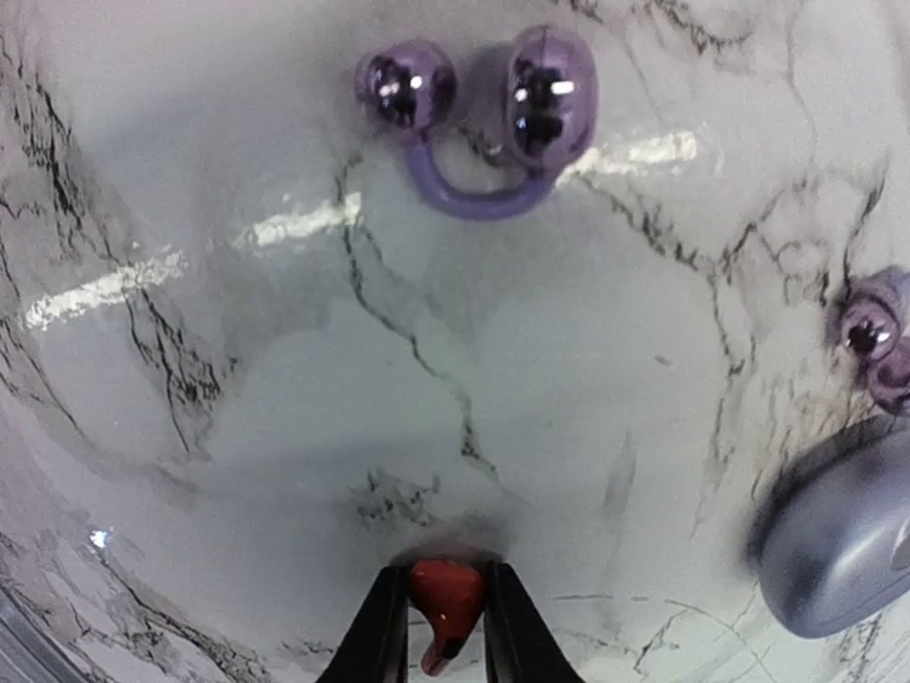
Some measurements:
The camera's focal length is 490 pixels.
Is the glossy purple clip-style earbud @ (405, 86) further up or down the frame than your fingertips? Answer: In the frame, the glossy purple clip-style earbud @ (405, 86) appears further up.
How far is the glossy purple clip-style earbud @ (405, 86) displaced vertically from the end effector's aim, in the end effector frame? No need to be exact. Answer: Move 9 centimeters up.
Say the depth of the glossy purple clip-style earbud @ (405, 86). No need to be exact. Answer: Somewhere near 5 centimeters.
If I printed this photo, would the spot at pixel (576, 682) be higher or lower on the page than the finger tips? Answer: The spot at pixel (576, 682) is lower in the photo.
